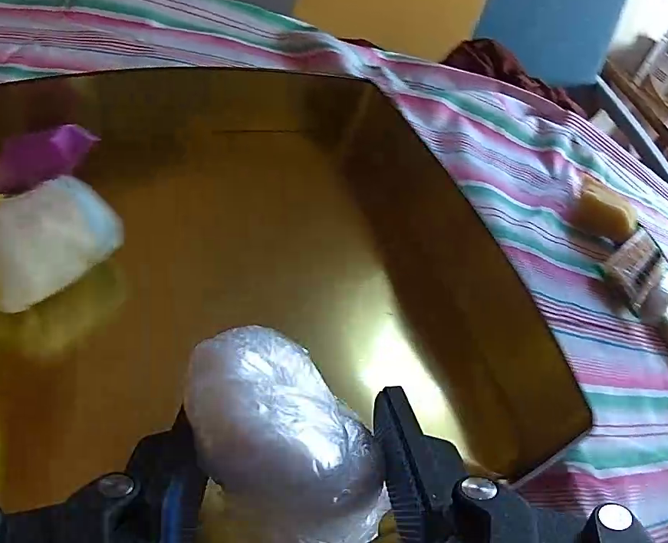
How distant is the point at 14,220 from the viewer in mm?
175

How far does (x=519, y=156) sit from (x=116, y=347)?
43.0cm

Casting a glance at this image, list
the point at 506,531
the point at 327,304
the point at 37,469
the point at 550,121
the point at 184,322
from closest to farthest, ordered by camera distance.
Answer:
1. the point at 506,531
2. the point at 37,469
3. the point at 184,322
4. the point at 327,304
5. the point at 550,121

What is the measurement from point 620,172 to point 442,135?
32.7 cm

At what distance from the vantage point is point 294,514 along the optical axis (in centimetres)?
9.2

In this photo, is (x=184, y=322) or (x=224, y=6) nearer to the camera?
(x=184, y=322)

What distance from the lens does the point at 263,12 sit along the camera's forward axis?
44.6cm

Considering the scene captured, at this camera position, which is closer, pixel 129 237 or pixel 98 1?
pixel 129 237

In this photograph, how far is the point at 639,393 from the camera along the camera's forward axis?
310 mm

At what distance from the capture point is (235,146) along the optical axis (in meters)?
0.313

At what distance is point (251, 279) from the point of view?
250 millimetres

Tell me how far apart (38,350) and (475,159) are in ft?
1.243

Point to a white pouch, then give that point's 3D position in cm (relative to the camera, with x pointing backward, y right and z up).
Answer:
(34, 242), at (-17.4, -12.9, 1.3)

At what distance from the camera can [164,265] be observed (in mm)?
237

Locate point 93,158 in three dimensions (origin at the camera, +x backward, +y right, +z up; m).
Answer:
(-0.264, -0.151, 0.072)

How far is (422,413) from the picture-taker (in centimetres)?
23.5

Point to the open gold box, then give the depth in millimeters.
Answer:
(482, 258), 263 millimeters

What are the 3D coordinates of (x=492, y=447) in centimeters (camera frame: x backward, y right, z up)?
(-23.4, 8.8, -9.5)

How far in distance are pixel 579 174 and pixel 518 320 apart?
14.00 inches

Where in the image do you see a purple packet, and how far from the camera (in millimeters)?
[41,146], 211 millimeters
